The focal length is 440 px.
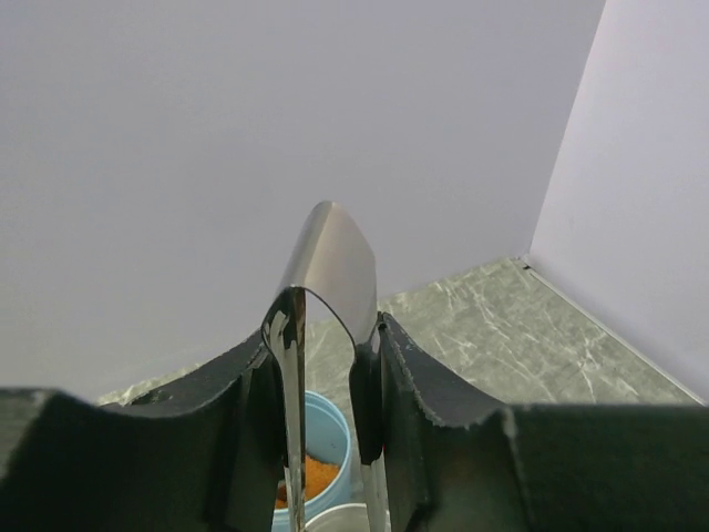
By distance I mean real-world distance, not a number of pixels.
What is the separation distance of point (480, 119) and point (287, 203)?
291mm

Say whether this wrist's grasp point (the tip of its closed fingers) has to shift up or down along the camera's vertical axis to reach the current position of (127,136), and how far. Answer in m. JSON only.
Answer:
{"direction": "up", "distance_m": 0.145}

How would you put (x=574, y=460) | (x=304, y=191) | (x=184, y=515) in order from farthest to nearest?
1. (x=304, y=191)
2. (x=184, y=515)
3. (x=574, y=460)

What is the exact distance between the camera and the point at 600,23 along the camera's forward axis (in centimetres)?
58.9

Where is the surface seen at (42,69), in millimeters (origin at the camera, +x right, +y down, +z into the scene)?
(-260, -167, 360)

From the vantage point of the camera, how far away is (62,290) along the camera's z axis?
0.47 metres

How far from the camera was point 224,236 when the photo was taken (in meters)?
0.52

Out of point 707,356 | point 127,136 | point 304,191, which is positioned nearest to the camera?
point 127,136

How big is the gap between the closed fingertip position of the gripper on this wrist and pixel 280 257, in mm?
441

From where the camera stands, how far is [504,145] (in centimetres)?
64.3

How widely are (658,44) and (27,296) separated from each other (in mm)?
795

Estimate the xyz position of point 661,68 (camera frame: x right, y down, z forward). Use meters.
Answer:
(0.387, -0.251, 0.537)

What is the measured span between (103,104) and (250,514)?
1.375 feet

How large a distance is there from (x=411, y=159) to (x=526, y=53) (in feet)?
0.67

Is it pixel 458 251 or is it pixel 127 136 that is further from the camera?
pixel 458 251

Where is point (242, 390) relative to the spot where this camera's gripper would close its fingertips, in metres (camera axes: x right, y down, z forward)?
(-0.015, 0.005, -0.067)

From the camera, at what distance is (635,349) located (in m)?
0.64

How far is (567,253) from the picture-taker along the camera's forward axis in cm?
74.5

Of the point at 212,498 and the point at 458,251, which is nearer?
the point at 212,498

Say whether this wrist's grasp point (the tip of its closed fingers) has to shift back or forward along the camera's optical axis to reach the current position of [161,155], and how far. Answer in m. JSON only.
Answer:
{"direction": "forward", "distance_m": 0.290}

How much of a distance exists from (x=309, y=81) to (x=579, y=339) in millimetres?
525

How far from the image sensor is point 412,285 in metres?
0.73

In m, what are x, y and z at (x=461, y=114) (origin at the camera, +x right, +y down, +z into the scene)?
(0.145, -0.205, 0.576)

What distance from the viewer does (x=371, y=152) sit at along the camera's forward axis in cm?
54.9

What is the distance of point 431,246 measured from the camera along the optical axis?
0.70 meters

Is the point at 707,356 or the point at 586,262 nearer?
the point at 707,356

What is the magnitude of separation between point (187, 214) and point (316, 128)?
6.93 inches
